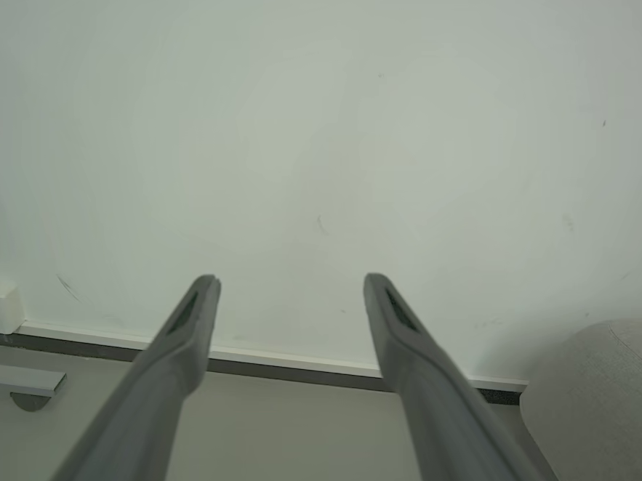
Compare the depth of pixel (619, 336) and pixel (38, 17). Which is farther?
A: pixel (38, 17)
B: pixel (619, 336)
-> B
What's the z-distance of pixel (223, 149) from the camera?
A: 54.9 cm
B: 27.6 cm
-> A
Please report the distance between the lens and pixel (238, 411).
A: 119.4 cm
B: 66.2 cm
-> B
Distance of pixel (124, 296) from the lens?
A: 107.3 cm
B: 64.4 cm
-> B
